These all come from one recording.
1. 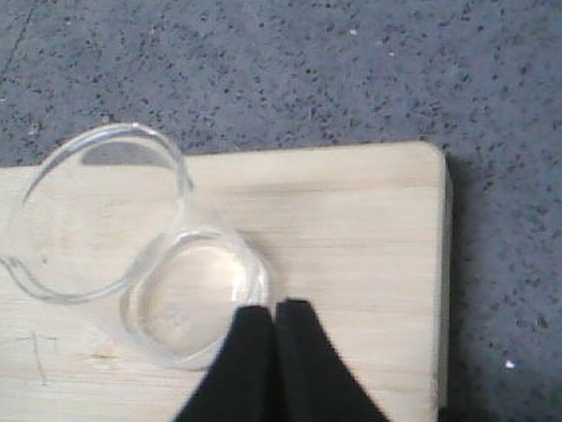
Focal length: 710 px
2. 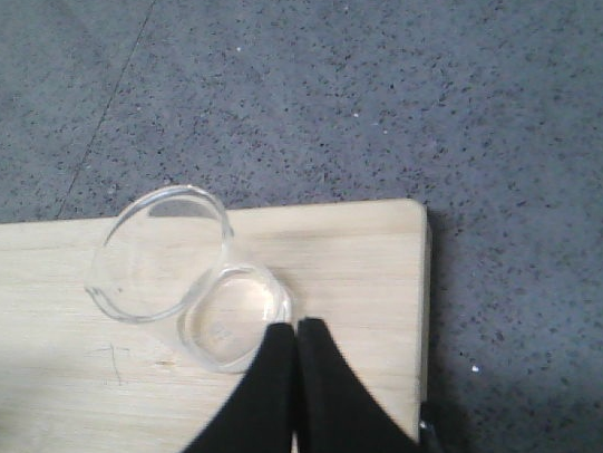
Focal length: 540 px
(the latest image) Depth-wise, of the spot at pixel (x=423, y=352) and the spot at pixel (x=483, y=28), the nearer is the spot at pixel (x=423, y=352).
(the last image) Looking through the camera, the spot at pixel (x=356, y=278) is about 212 millimetres away.
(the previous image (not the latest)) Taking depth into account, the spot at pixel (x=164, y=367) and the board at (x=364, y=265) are 66 millimetres apart.
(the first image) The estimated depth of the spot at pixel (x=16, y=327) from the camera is 241 millimetres.
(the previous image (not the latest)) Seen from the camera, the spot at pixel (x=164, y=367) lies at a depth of 214 millimetres.
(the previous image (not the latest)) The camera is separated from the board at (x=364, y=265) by 208 millimetres.
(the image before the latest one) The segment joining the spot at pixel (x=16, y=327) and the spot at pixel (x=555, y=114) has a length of 190 millimetres.
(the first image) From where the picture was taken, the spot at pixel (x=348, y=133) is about 257 millimetres away.
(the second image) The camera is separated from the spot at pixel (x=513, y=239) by 219 millimetres.
